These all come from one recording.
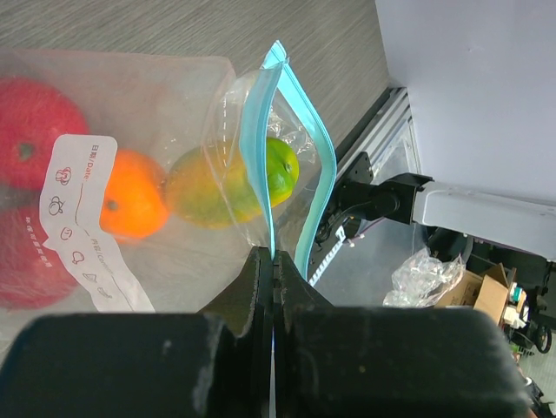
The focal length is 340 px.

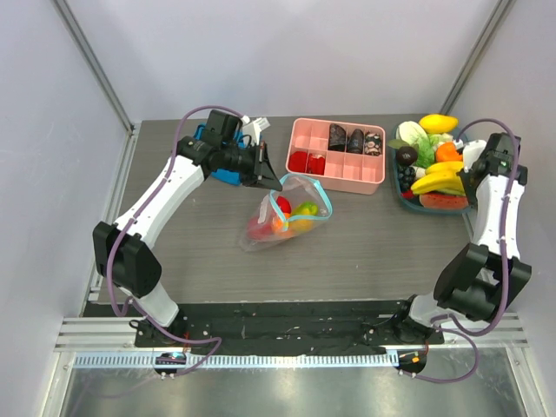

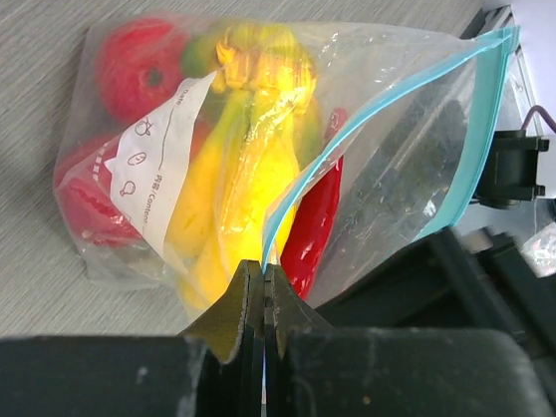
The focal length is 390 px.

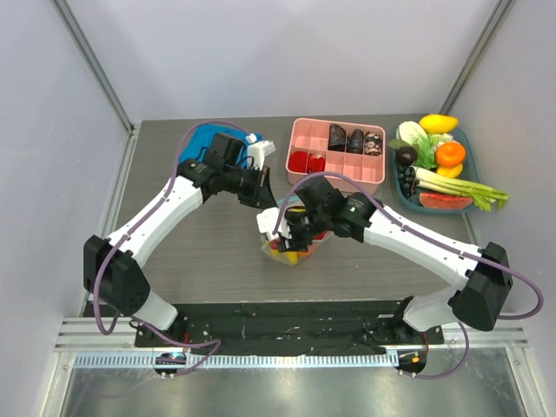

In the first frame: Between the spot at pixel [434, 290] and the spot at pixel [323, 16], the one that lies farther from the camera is the spot at pixel [434, 290].
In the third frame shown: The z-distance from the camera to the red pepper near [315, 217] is 0.254 m.
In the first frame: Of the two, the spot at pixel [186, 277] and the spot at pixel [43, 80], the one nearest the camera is the spot at pixel [43, 80].
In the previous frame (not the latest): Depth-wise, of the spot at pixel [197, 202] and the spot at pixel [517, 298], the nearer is the spot at pixel [517, 298].
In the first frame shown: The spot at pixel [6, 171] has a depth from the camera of 0.242 m.
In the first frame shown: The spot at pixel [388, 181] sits 0.532 m from the camera.
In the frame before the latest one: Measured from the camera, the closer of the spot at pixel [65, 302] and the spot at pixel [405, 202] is the spot at pixel [65, 302].
